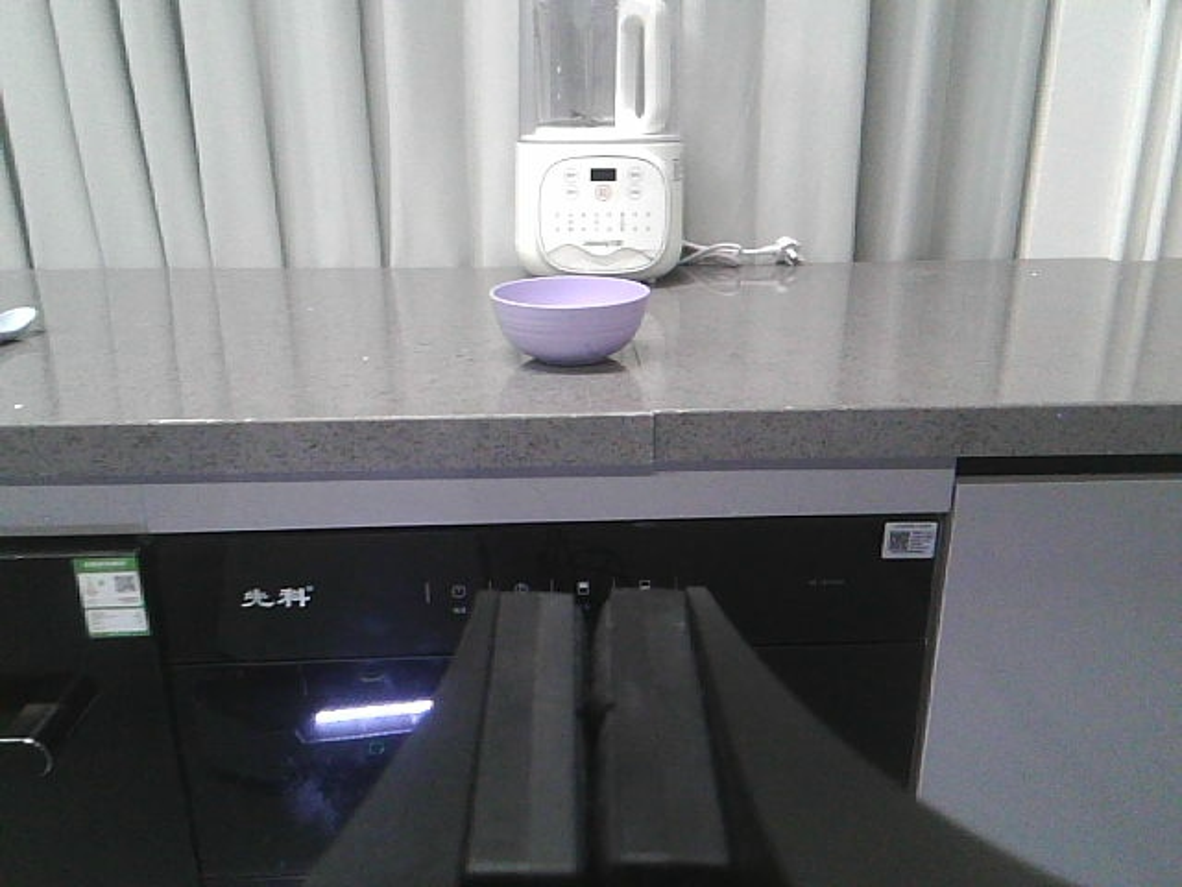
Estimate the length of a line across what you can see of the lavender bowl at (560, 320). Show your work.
Actual span ≈ 11.7 cm
Endpoints: (497, 320), (641, 320)
Span in the image = 641 - 497 = 144 px
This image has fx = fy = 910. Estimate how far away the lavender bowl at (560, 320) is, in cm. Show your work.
Distance = focal length × actual span / span in the image = 910 × 11.7 / 144 = 73.9 cm
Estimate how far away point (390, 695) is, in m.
0.73
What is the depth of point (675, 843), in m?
0.07
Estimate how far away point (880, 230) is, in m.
1.27
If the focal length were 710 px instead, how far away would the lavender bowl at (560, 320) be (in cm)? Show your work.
Distance = focal length × actual span / span in the image = 710 × 11.7 / 144 = 57.7 cm
